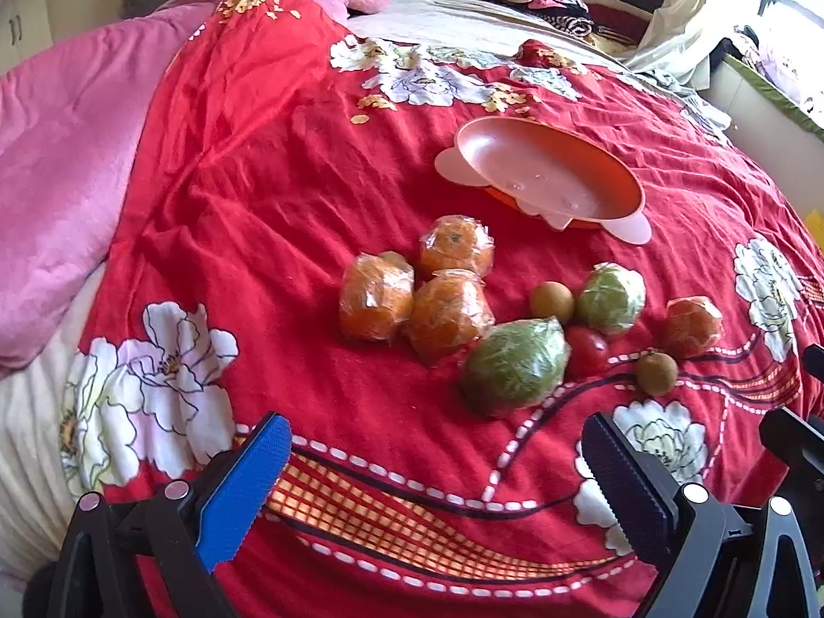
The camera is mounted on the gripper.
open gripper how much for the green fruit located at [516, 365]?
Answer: 39 mm
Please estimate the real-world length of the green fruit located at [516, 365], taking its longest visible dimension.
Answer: 54 mm
